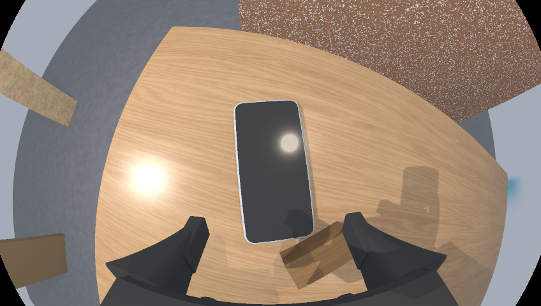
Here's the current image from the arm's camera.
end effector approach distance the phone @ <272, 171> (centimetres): 8
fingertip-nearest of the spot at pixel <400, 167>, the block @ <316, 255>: block @ <316, 255>
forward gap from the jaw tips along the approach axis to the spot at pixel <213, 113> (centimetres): 12
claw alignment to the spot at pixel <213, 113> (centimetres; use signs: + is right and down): [-7, -5]
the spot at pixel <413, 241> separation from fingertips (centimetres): 23
